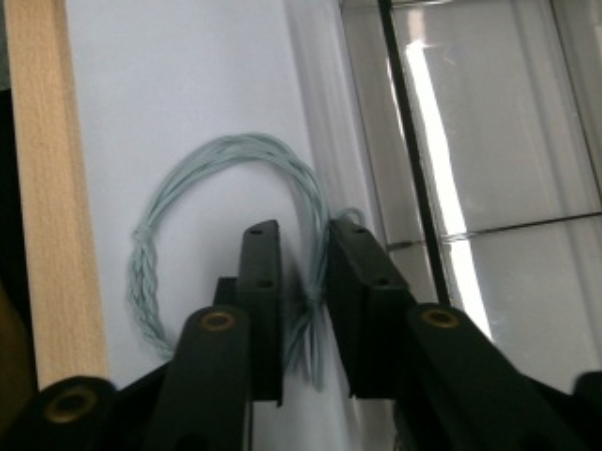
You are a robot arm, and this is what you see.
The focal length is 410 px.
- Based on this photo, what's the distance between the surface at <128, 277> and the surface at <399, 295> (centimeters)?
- 7.1 cm
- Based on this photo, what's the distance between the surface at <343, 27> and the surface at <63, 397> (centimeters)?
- 11.7 cm
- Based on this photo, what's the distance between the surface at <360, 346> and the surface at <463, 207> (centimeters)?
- 6.7 cm
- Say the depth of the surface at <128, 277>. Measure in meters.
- 0.105 m
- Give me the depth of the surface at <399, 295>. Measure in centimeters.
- 7.1 cm
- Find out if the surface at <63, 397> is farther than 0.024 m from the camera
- yep
